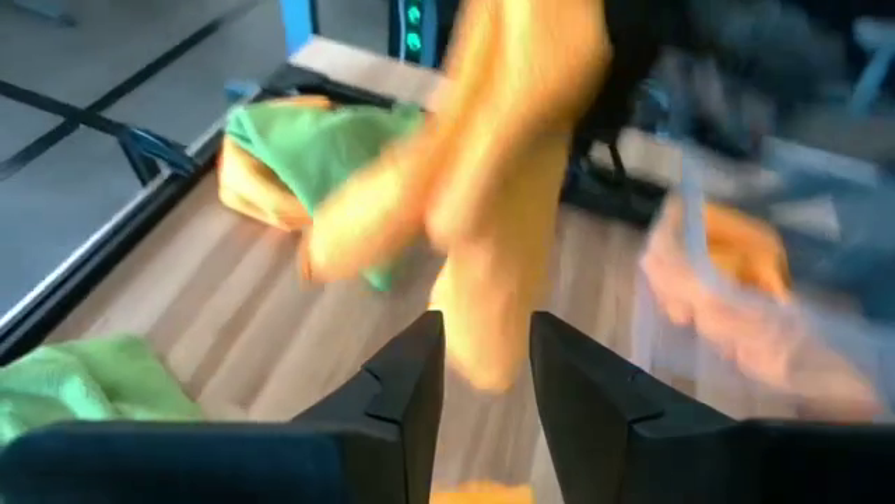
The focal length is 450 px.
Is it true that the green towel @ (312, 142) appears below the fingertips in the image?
No
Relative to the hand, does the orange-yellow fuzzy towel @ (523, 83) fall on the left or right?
Right
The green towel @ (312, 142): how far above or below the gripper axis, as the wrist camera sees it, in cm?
Up: 1 centimeter
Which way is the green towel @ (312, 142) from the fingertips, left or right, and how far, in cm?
Left: 14 centimeters
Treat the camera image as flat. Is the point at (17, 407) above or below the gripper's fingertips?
Below
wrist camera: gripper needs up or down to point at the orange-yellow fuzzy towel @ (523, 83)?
Up
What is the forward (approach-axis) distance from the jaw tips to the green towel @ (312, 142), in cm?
Roughly 34 centimeters
